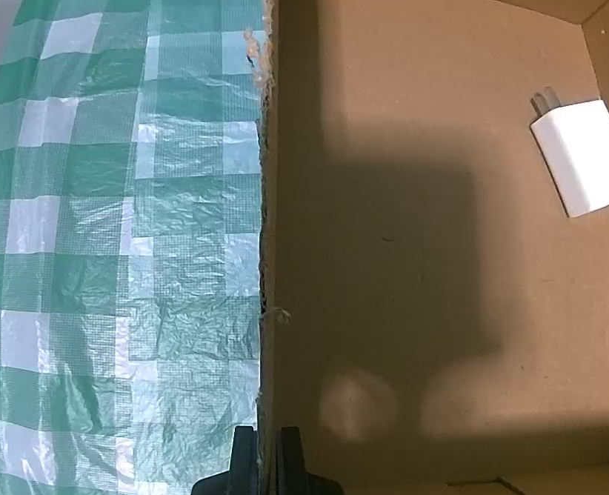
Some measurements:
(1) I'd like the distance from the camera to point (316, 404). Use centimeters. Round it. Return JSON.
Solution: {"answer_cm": 20}
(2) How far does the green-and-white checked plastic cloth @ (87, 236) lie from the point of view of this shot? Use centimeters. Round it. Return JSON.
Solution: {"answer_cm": 21}
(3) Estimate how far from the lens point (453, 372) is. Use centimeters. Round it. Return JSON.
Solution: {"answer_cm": 21}
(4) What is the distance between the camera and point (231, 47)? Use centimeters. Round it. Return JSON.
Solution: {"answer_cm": 23}
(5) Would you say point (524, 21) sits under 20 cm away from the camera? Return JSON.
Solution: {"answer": false}
